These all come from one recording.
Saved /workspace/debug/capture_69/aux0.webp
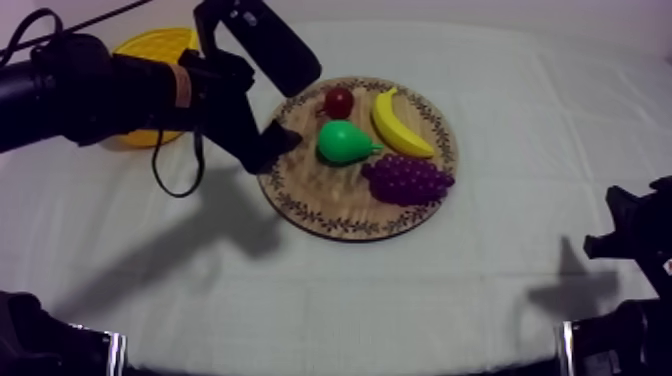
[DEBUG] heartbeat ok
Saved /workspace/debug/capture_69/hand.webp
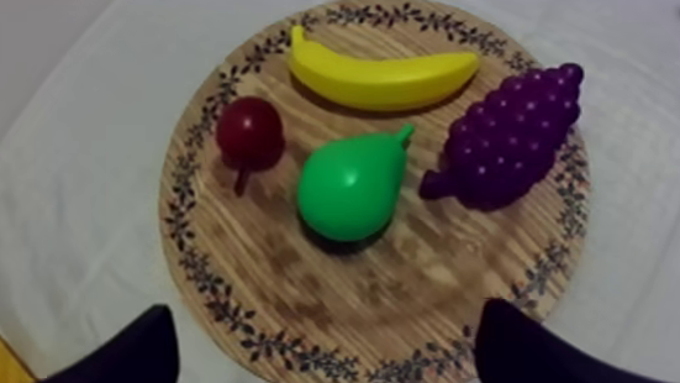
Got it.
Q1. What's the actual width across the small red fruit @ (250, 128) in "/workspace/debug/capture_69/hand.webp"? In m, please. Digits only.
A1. 0.049

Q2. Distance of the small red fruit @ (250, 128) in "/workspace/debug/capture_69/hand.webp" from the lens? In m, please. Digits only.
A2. 0.334

